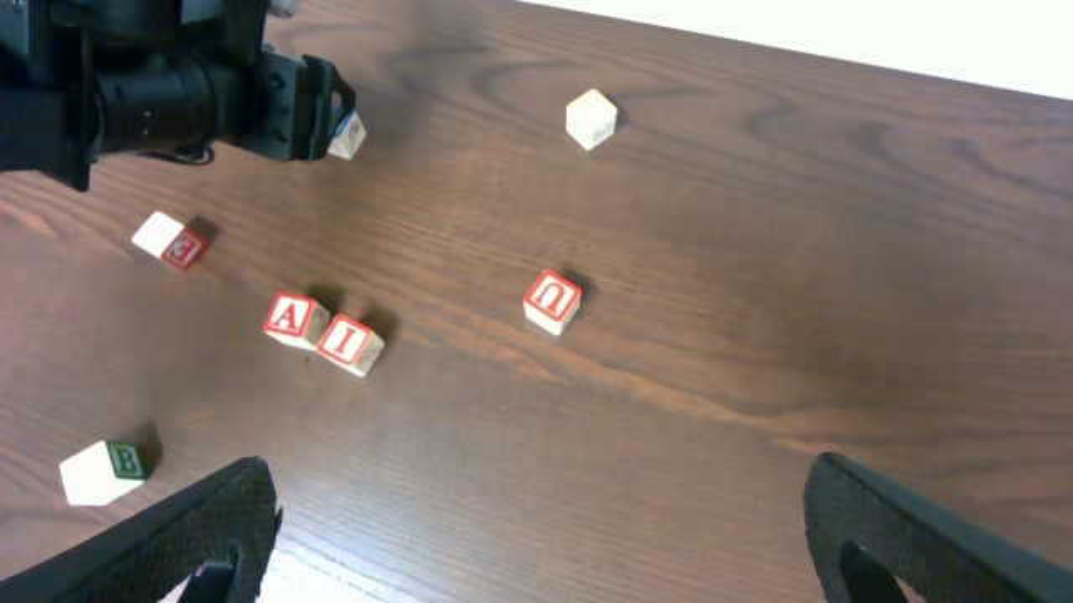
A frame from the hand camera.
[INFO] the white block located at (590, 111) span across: 4 centimeters.
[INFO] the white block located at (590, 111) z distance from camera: 44 centimeters.
